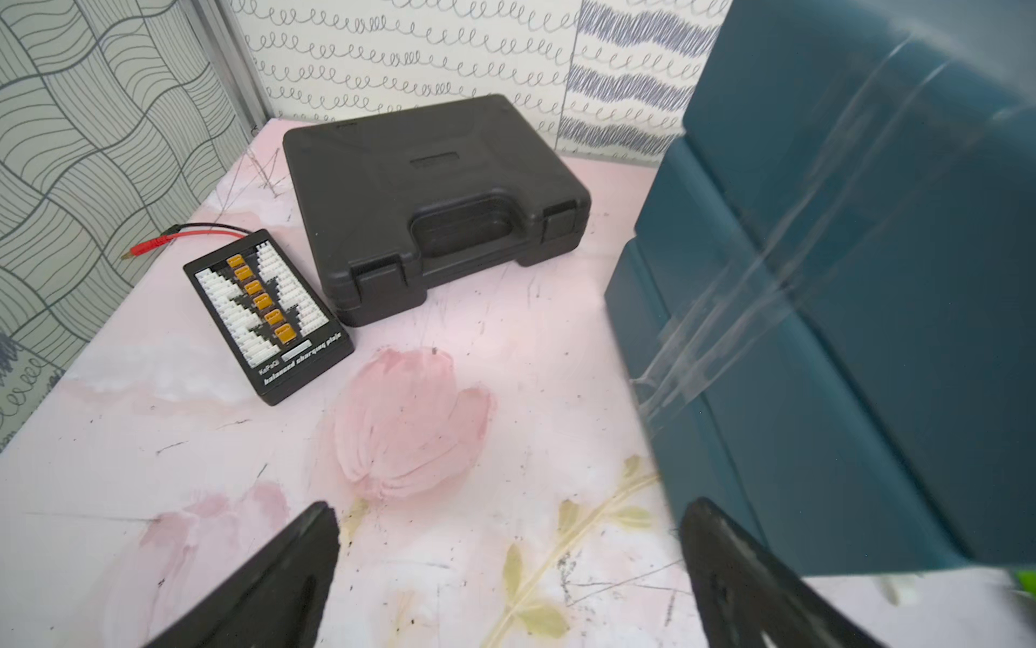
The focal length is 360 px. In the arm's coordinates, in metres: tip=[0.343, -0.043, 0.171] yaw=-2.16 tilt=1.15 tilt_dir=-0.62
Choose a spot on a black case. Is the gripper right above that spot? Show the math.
Black case: at (437, 192)
Where the gripper would land: (493, 581)
Error right in the picture ≈ -0.055 m
Error up in the picture ≈ 0.241 m
Picture right, in the arm's axes = (cos(yaw), sin(yaw)) = (cos(-2.16), sin(-2.16)) = (-0.556, -0.831)
Picture up, in the arm's axes = (-sin(yaw), cos(yaw)) = (0.831, -0.556)
Move = error right × picture right + error up × picture up = -0.055 × (-0.556, -0.831) + 0.241 × (0.831, -0.556) = (0.231, -0.088) m
New position = tip + move = (0.343, -0.043) + (0.231, -0.088) = (0.574, -0.131) m
Length of the move = √(0.231² + (-0.088)²) = 0.247 m
Lined up (within 0.02 m)? 0.247 ≥ 0.02, so no
